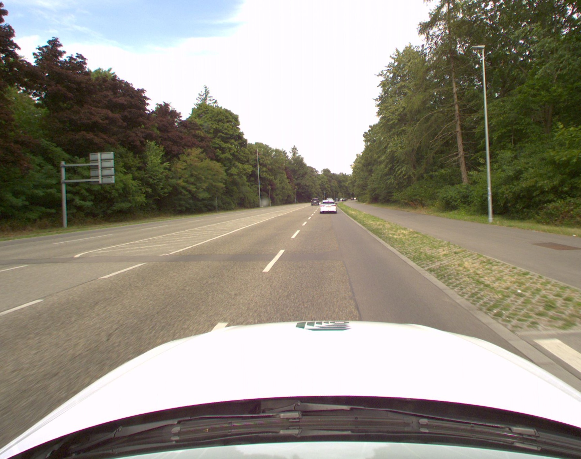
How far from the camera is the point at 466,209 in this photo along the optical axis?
21.2 meters

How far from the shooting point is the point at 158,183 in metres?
35.0

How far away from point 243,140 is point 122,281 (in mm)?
53047

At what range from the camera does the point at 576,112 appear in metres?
14.0

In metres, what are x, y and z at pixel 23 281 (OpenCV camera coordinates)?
(-5.31, 0.98, 7.17)

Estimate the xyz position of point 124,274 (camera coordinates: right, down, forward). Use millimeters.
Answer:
(-3508, 908, 7450)

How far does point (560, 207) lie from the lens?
11773 millimetres

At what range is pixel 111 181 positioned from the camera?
23.9 metres

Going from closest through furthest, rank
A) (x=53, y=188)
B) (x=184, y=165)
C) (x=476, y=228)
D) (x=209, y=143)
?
(x=476, y=228) < (x=53, y=188) < (x=184, y=165) < (x=209, y=143)

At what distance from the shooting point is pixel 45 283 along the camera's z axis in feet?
22.6

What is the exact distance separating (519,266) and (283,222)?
1634cm

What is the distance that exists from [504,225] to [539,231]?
91.5 inches

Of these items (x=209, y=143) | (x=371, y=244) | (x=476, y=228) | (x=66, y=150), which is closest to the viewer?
(x=371, y=244)

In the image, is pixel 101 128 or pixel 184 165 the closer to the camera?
pixel 101 128

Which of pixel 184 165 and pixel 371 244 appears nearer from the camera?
pixel 371 244

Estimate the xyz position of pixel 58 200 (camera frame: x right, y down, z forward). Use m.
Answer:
(-17.14, -2.25, 25.79)

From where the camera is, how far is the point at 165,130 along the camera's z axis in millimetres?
40134

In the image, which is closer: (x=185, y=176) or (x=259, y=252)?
(x=259, y=252)

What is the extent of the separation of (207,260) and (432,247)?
6338 mm

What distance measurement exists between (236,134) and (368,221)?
4051 centimetres

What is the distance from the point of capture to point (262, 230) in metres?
16.5

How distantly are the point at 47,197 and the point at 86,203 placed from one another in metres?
2.45

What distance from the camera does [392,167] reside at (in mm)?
39362
